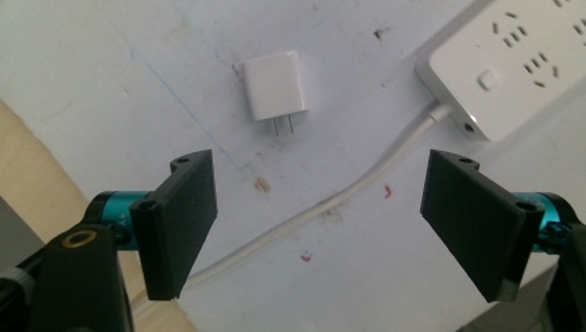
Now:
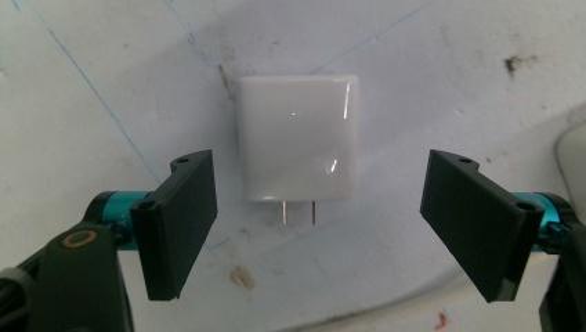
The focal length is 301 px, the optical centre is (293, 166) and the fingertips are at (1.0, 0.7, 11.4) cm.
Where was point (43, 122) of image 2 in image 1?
[146, 113]
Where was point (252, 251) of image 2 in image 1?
[265, 166]
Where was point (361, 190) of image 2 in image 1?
[318, 115]
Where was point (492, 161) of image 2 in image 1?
[385, 85]
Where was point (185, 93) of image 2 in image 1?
[217, 83]
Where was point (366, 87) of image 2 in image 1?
[308, 60]
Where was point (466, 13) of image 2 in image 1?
[347, 15]
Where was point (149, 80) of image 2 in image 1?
[198, 80]
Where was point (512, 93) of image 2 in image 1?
[383, 48]
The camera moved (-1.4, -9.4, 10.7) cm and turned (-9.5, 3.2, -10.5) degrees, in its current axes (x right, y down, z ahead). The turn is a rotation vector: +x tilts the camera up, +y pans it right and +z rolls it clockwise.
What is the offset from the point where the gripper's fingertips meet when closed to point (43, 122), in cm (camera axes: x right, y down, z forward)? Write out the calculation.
Match in image 1: (146, 113)
Lens distortion: small
Corrected for the turn = (146, 113) rotated by (9.5, -3.2, 10.5) degrees = (134, 27)
Disparity in y = 27 - 122 = -95 px
Pixels from centre = 27 - 166 = -139 px
Depth = (focal length × move down - pixels from centre × move ahead) / disparity = (301 × (-9.4) - (-139) × 10.7) / (-95) = (-2829.4 - (-1487.3)) / (-95) = -1342.1 / (-95) = 14.1 cm
Right of the camera = (x - centre x) × depth / focal length = (43 - 293) × 14.1 / 301 = -11.7 cm
Down from the camera = (y - centre y) × depth / focal length = (122 - 166) × 14.1 / 301 = -2.1 cm
Offset = (right, down, depth) - fingertips = (-11.7, -2.1, 14.1) - (1.0, 0.7, 11.4) = (-12.7, -2.8, 2.7) cm
Between the fingers? no
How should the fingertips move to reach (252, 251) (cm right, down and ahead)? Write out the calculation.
Match in image 1: (265, 166)
Lens distortion: small
Corrected for the turn = (265, 166) rotated by (9.5, -3.2, 10.5) degrees = (253, 109)
Disparity in y = 109 - 251 = -142 px
Pixels from centre = 109 - 166 = -57 px
Depth = (focal length × move down - pixels from centre × move ahead) / disparity = (301 × (-9.4) - (-57) × 10.7) / (-142) = (-2829.4 - (-609.9)) / (-142) = -2219.5 / (-142) = 15.6 cm
Right of the camera = (x - centre x) × depth / focal length = (252 - 293) × 15.6 / 301 = -2.1 cm
Down from the camera = (y - centre y) × depth / focal length = (251 - 166) × 15.6 / 301 = 4.4 cm
Offset = (right, down, depth) - fingertips = (-2.1, 4.4, 15.6) - (1.0, 0.7, 11.4) = (-3.1, 3.7, 4.2) cm
Between the fingers? no
